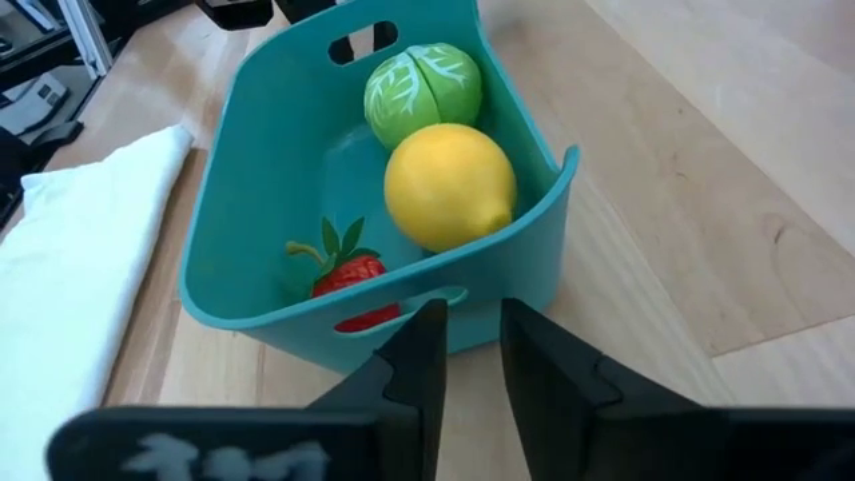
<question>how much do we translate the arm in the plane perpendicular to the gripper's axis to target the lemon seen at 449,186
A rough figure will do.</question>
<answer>left 1 centimeter / up 3 centimeters</answer>
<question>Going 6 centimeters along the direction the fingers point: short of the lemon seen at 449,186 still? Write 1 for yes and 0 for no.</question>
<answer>0</answer>
